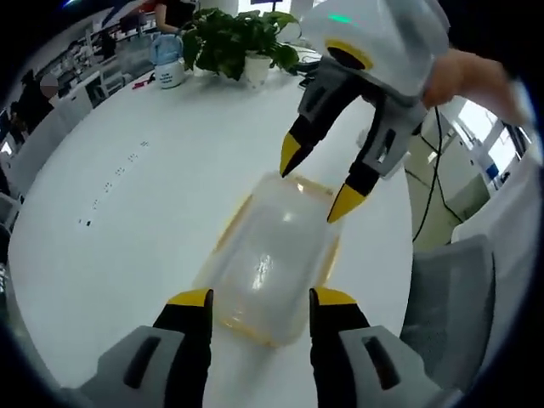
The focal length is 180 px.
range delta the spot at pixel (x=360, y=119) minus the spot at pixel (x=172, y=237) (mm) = 238
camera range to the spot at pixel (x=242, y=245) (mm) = 235
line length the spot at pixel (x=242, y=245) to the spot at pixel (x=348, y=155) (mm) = 289
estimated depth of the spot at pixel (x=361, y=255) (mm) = 245
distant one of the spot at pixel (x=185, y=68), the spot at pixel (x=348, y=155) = spot at pixel (x=185, y=68)
